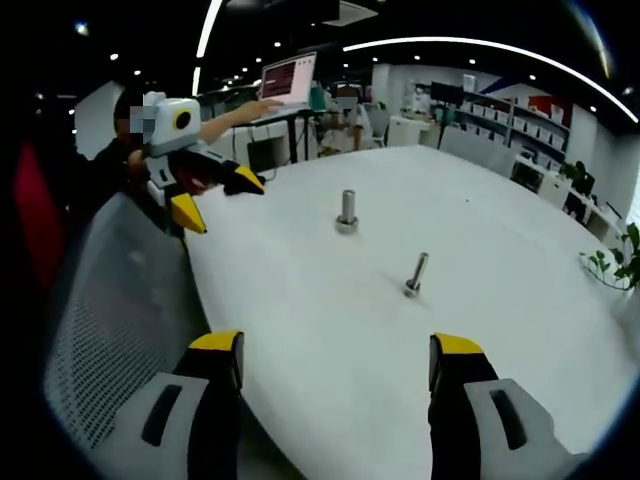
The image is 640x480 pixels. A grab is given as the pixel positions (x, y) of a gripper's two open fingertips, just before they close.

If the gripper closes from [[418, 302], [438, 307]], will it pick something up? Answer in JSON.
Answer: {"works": false, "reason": "misses"}

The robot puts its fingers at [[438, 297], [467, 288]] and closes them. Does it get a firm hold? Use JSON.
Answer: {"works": false, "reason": "misses"}

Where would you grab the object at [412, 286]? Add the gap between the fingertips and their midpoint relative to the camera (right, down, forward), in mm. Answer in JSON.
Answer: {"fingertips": [[401, 270], [432, 280]], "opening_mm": 37, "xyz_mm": [101, 35, 223]}

